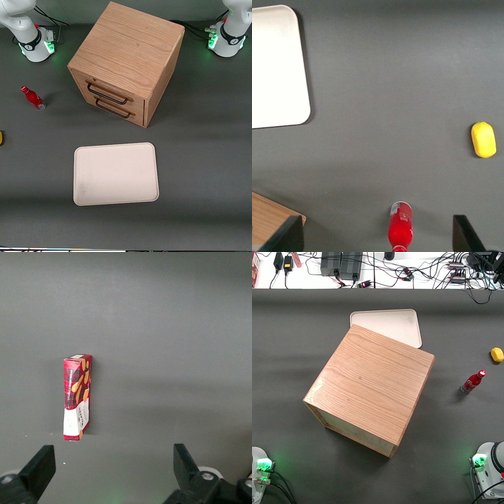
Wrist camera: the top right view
Input: how far ahead along the gripper direction is the coke bottle located at (400, 231)
(a) 157 millimeters
(b) 692 millimeters
(c) 329 millimeters
Output: (c) 329 millimeters
Input: how far ahead along the gripper direction is the yellow lemon located at (483, 139)
(a) 147 millimeters
(b) 240 millimeters
(c) 394 millimeters
Output: (c) 394 millimeters
Input: What's the horizontal offset of the coke bottle located at (400, 231) from the tool tip in this view?
(a) 28 millimeters right
(b) 28 millimeters left
Output: (a) 28 millimeters right
Input: How far does the yellow lemon located at (483, 139) sit to either side of the jaws?
(a) 206 millimeters left
(b) 206 millimeters right
Output: (b) 206 millimeters right
Input: need the TCP aimed at the coke bottle located at (400, 231), camera frame up or down?
(a) up
(b) down
Output: (b) down
